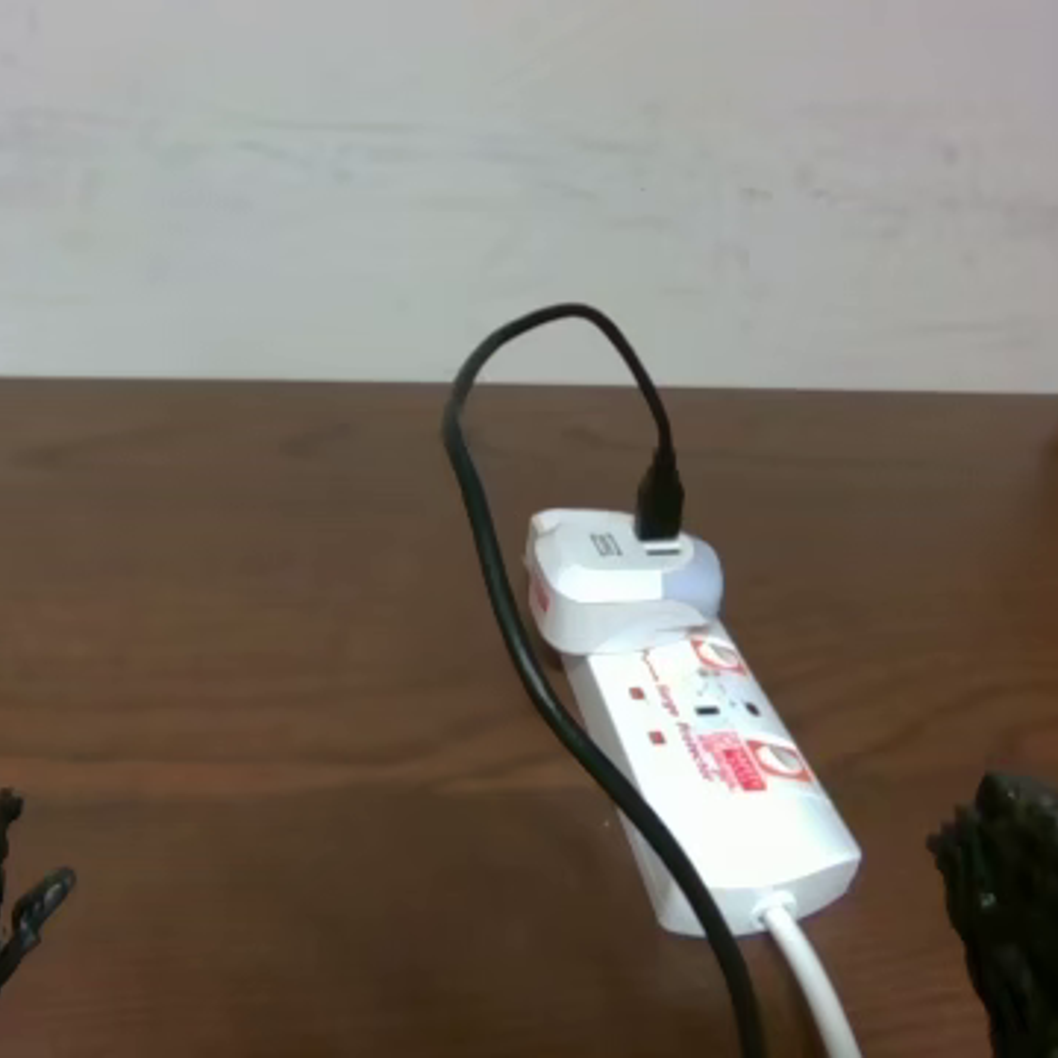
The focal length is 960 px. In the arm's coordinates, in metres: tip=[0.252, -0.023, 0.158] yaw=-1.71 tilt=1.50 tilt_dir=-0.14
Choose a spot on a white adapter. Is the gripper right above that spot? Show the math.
White adapter: pixel (680, 715)
Where the gripper would land: below the picture
Gap right in the picture ≈ 0.082 m
Gap up in the picture ≈ 0.192 m
Picture right, in the arm's axes = (cos(yaw), sin(yaw)) = (cos(-1.71), sin(-1.71)) = (-0.139, -0.990)
Picture up, in the arm's axes = (-sin(yaw), cos(yaw)) = (0.990, -0.139)
Move = gap right × picture right + gap up × picture up = 0.082 × (-0.139, -0.990) + 0.192 × (0.990, -0.139) = (0.179, -0.108) m
New position = tip + move = (0.252, -0.023) + (0.179, -0.108) = (0.431, -0.131) m
Distance to move = √(0.179² + (-0.108)²) = 0.209 m
Lined up (within 0.02 m)? 0.209 ≥ 0.02, so no
